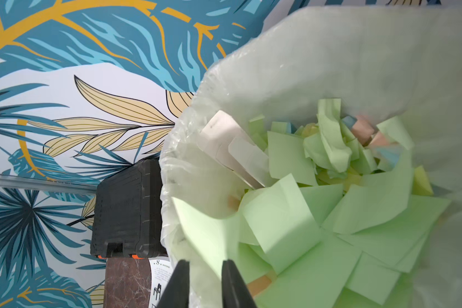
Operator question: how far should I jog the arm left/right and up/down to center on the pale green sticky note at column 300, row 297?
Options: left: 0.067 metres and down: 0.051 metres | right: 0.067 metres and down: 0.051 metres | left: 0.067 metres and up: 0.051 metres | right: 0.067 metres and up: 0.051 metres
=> right: 0.067 metres and down: 0.051 metres
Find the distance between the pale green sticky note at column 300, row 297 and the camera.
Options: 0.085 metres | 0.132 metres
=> 0.132 metres
